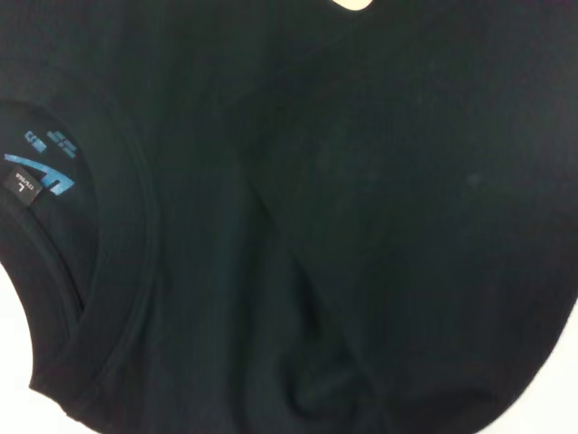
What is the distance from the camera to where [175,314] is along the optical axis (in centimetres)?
24.8

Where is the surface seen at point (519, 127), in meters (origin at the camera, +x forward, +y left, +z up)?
(0.226, -0.092, 0.037)

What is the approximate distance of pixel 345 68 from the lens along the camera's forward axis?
0.252 m

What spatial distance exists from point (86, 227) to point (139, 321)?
54mm

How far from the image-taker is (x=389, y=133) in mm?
240

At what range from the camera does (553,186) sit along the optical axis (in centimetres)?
22.0

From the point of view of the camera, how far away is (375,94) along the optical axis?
245 millimetres

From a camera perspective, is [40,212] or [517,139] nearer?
[517,139]

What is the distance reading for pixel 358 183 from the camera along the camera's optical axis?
24.0 cm

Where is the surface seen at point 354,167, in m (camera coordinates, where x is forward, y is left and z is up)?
(0.241, -0.026, 0.022)

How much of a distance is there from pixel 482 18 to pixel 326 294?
5.32 inches

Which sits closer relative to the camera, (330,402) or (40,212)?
(330,402)

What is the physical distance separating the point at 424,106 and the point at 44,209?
0.614ft

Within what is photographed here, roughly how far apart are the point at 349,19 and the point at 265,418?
0.590 feet

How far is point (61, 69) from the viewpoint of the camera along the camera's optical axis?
28.5 cm

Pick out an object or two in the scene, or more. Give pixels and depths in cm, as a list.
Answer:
- collar (117,270): 25.6 cm
- label (23,184): 27.4 cm

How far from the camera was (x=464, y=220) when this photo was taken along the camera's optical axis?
22.8 centimetres
